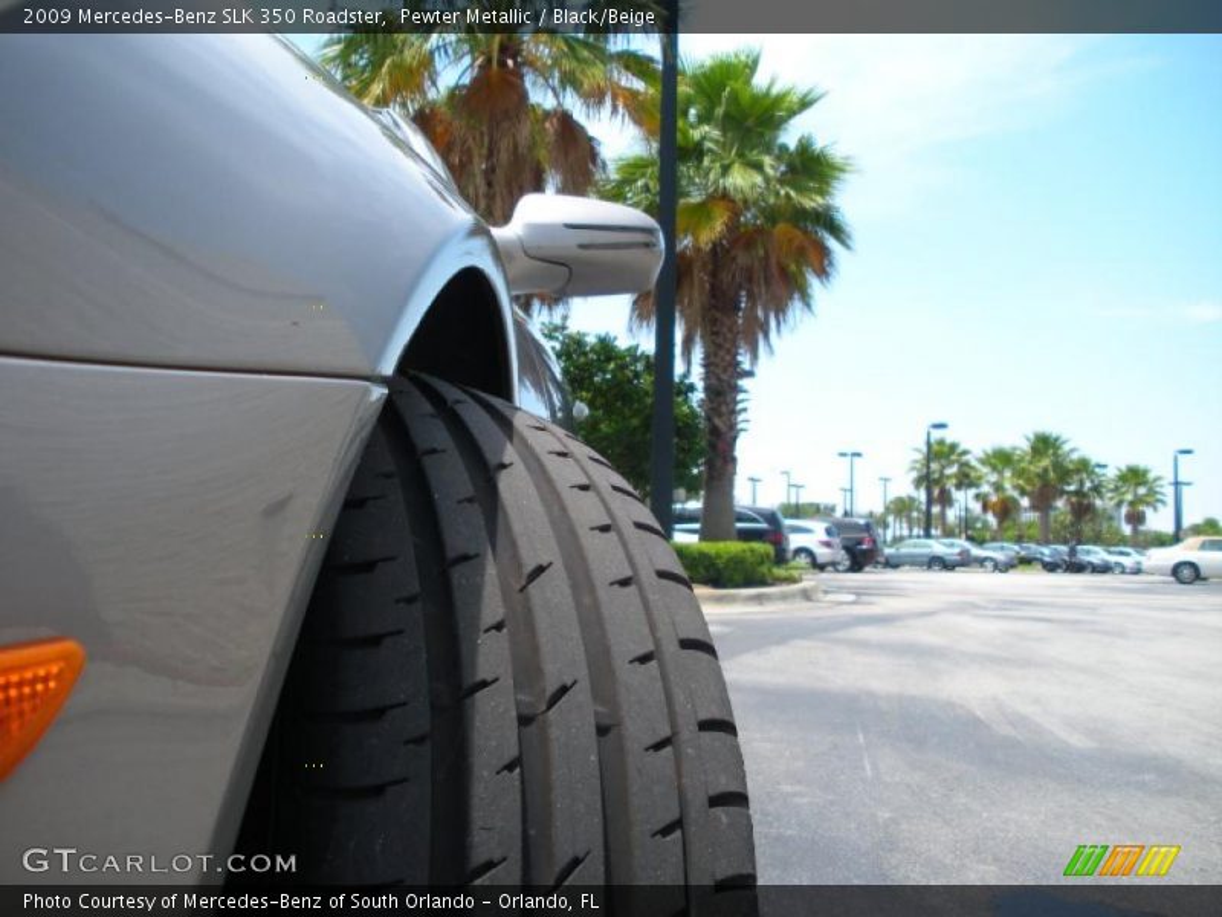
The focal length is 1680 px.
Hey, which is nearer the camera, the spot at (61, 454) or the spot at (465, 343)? spot at (61, 454)
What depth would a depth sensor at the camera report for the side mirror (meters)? 2.36
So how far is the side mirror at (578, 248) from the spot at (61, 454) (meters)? 0.76
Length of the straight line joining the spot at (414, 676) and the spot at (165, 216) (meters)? 0.64
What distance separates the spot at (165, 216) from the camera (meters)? 2.05
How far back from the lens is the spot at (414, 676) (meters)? 2.11
